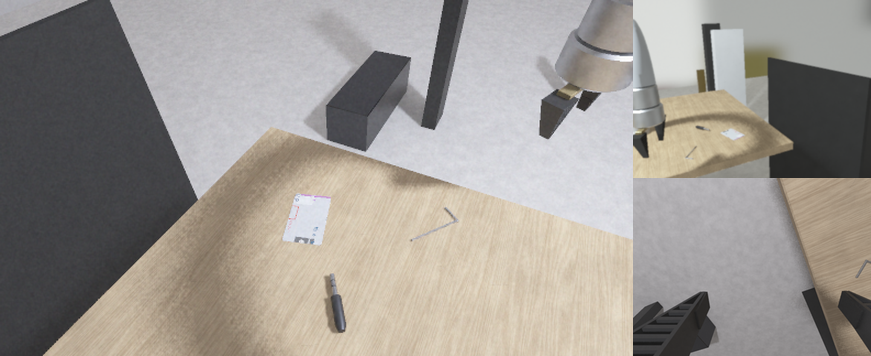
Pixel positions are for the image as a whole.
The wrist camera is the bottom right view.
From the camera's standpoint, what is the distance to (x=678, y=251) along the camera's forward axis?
45.22 inches

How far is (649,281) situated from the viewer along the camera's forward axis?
50.56 inches

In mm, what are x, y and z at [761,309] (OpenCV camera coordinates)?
(90, 391, 1357)

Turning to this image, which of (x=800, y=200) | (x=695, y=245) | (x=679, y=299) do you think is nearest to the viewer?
(x=800, y=200)

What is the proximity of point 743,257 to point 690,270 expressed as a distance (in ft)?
1.496

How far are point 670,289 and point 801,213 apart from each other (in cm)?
140.0

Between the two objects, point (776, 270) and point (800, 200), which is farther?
point (776, 270)

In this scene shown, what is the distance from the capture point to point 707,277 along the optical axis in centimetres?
123.7

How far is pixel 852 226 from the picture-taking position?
175 mm

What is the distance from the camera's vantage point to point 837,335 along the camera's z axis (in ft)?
0.842

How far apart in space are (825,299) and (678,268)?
4.016 feet

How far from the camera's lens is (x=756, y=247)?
3.607ft

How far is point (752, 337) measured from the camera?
1530 millimetres

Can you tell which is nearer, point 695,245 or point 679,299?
point 695,245

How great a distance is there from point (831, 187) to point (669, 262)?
128.0 centimetres

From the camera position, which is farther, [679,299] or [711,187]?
[679,299]

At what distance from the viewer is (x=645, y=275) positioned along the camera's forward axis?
1260 mm

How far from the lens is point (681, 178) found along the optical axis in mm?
928

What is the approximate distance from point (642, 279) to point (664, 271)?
22.3cm

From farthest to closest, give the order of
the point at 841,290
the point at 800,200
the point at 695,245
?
1. the point at 695,245
2. the point at 841,290
3. the point at 800,200

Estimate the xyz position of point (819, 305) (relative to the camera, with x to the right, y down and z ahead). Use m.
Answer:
(0.487, 0.279, 1.040)

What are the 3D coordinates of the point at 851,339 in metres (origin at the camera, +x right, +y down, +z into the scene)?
(0.178, 0.130, 0.259)

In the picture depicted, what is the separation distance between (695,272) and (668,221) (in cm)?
42.3
